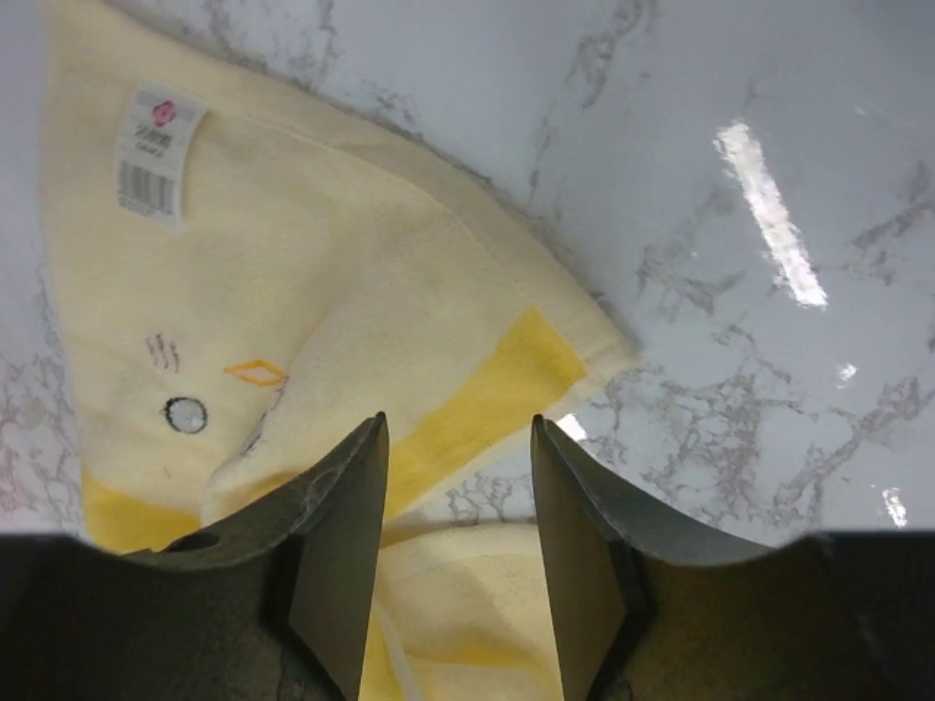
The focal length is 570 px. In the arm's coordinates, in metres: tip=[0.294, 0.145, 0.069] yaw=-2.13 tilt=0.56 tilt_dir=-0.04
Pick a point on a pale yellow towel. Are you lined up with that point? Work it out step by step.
Pale yellow towel: at (342, 281)
Spot straight below the gripper: (505, 355)
Error right in the picture ≈ -0.062 m
Error up in the picture ≈ 0.021 m
Picture right, in the arm's axes = (cos(yaw), sin(yaw)) = (cos(-2.13), sin(-2.13)) = (-0.531, -0.848)
Picture up, in the arm's axes = (-sin(yaw), cos(yaw)) = (0.848, -0.531)
Move = error right · picture right + error up · picture up = -0.062 · (-0.531, -0.848) + 0.021 · (0.848, -0.531) = (0.051, 0.041) m
New position = tip + move = (0.294, 0.145) + (0.051, 0.041) = (0.345, 0.186) m
Length of the move = √(0.051² + 0.041²) = 0.065 m
Lined up (within 0.02 m)? 0.065 ≥ 0.02, so no
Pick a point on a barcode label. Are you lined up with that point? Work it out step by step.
Barcode label: at (143, 189)
Spot straight below the gripper: (505, 355)
Error right in the picture ≈ -0.139 m
Error up in the picture ≈ 0.054 m
Picture right, in the arm's axes = (cos(yaw), sin(yaw)) = (cos(-2.13), sin(-2.13)) = (-0.531, -0.848)
Picture up, in the arm's axes = (-sin(yaw), cos(yaw)) = (0.848, -0.531)
Move = error right · picture right + error up · picture up = -0.139 · (-0.531, -0.848) + 0.054 · (0.848, -0.531) = (0.120, 0.089) m
New position = tip + move = (0.294, 0.145) + (0.120, 0.089) = (0.414, 0.234) m
Length of the move = √(0.120² + 0.089²) = 0.149 m
Lined up (within 0.02 m)? 0.149 ≥ 0.02, so no
